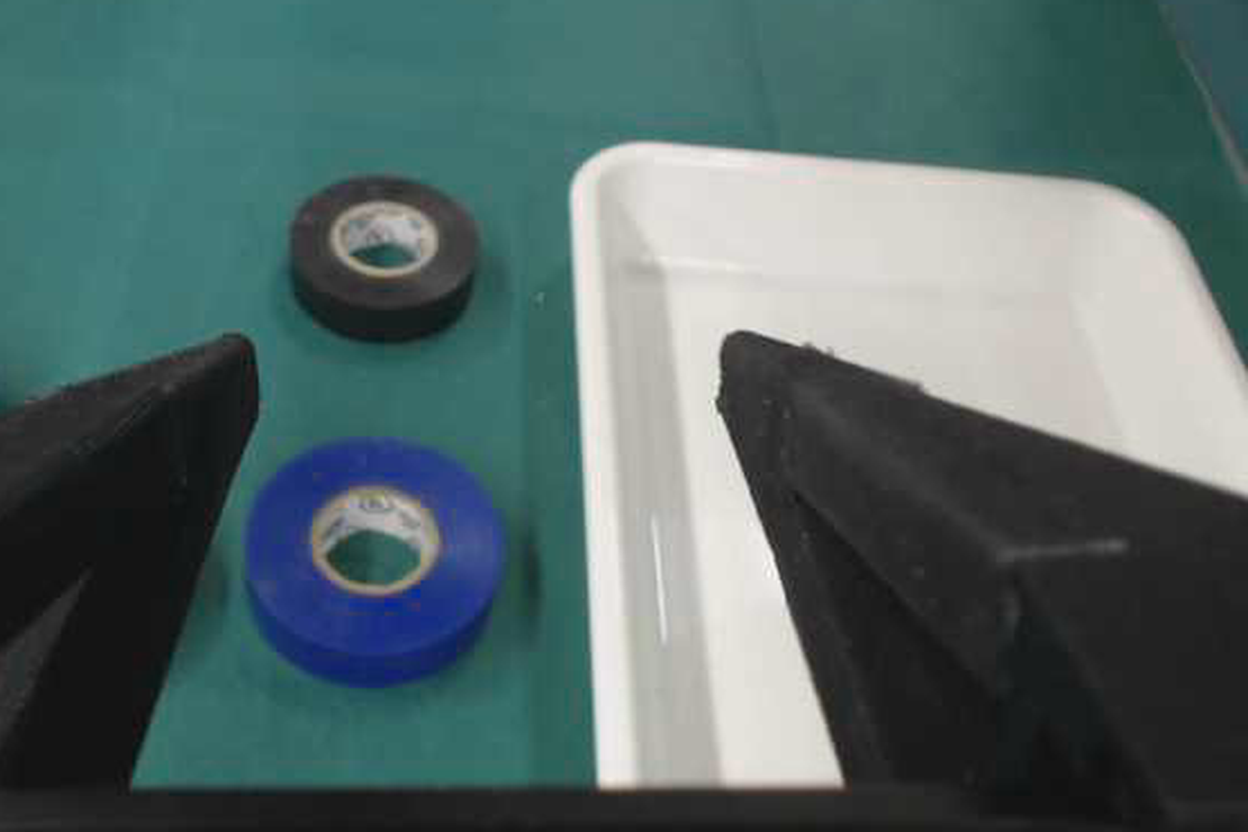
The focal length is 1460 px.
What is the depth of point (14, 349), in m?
0.468
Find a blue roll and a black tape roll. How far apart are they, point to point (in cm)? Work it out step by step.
Blue roll: at (360, 635), depth ≈ 39.2 cm
Black tape roll: at (381, 246), depth ≈ 52.0 cm
Gap across the image ≈ 11.1 cm
Depth gap = 52.0 - 39.2 = 12.8 cm
Distance = √(gap across the image² + depth gap²) = √(11.1² + 12.8²) = 16.9 cm
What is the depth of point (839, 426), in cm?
11.6
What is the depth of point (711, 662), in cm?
41.8
